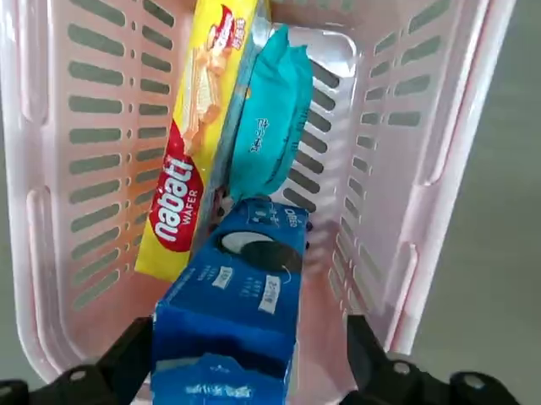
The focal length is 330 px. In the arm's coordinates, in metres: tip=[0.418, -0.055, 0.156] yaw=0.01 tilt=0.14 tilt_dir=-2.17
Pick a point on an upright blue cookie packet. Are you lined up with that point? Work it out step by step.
Upright blue cookie packet: pixel (232, 309)
Spot straight below the gripper: (253, 318)
Offset right in the image ≈ -0.007 m
Offset up in the image ≈ 0.014 m
Image right, in the arm's axes = (cos(yaw), sin(yaw)) = (cos(0.01), sin(0.01)) = (1.000, 0.010)
Image up, in the arm's axes = (-sin(yaw), cos(yaw)) = (-0.010, 1.000)
Move = offset right · image right + offset up · image up = -0.007 · (1.000, 0.010) + 0.014 · (-0.010, 1.000) = (-0.007, 0.014) m
Target = tip + move = (0.418, -0.055) + (-0.007, 0.014) = (0.411, -0.041) m
Distance to move = √((-0.007)² + 0.014²) = 0.016 m
Lined up (within 0.02 m)? 0.016 < 0.02, so yes
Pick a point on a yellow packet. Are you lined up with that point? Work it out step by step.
Yellow packet: pixel (197, 143)
Spot straight below the gripper: (253, 318)
Offset right in the image ≈ -0.040 m
Offset up in the image ≈ 0.079 m
Image right, in the arm's axes = (cos(yaw), sin(yaw)) = (cos(0.01), sin(0.01)) = (1.000, 0.010)
Image up, in the arm's axes = (-sin(yaw), cos(yaw)) = (-0.010, 1.000)
Move = offset right · image right + offset up · image up = -0.040 · (1.000, 0.010) + 0.079 · (-0.010, 1.000) = (-0.041, 0.079) m
Target = tip + move = (0.418, -0.055) + (-0.041, 0.079) = (0.377, 0.024) m
Distance to move = √((-0.041)² + 0.079²) = 0.089 m
Lined up (within 0.02 m)? 0.089 ≥ 0.02, so no
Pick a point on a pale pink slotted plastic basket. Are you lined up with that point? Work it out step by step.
Pale pink slotted plastic basket: pixel (473, 126)
Spot straight below the gripper: (253, 318)
Offset right in the image ≈ 0.090 m
Offset up in the image ≈ 0.088 m
Image right, in the arm's axes = (cos(yaw), sin(yaw)) = (cos(0.01), sin(0.01)) = (1.000, 0.010)
Image up, in the arm's axes = (-sin(yaw), cos(yaw)) = (-0.010, 1.000)
Move = offset right · image right + offset up · image up = 0.090 · (1.000, 0.010) + 0.088 · (-0.010, 1.000) = (0.089, 0.089) m
Target = tip + move = (0.418, -0.055) + (0.089, 0.089) = (0.507, 0.034) m
Distance to move = √(0.089² + 0.089²) = 0.126 m
Lined up (within 0.02 m)? 0.126 ≥ 0.02, so no
